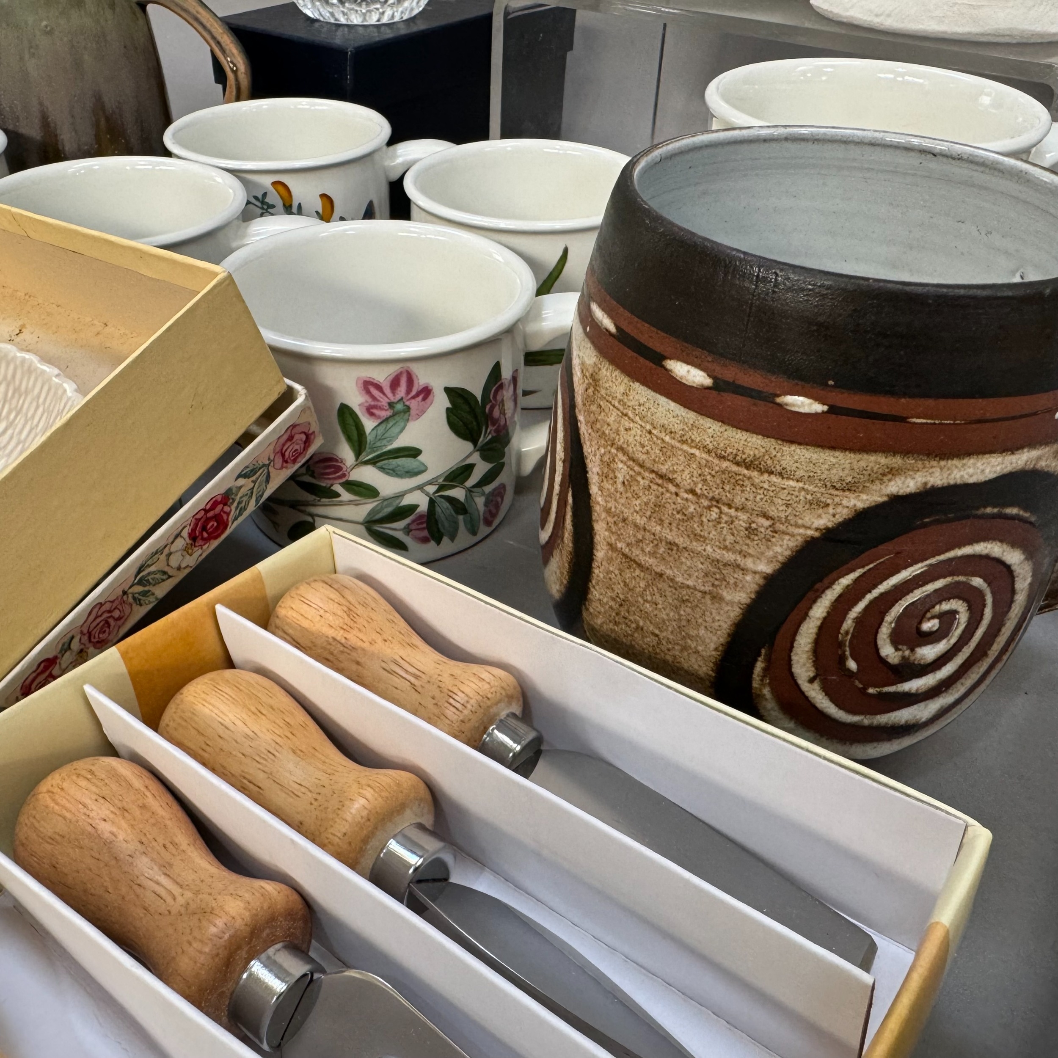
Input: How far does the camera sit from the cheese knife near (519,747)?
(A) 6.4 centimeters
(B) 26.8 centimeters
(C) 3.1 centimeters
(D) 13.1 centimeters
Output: B
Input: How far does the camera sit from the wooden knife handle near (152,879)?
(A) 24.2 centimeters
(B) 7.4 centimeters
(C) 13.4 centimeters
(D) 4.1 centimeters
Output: A
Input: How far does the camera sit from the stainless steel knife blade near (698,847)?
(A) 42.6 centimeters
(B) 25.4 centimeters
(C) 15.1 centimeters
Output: B
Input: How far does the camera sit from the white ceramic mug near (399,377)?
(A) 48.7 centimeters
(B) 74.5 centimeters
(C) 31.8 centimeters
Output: C
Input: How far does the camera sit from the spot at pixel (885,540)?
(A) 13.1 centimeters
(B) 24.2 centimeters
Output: B
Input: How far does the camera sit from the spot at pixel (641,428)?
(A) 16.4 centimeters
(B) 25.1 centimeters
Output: B
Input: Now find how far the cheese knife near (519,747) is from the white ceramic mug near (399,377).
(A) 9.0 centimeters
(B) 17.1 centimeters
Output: A
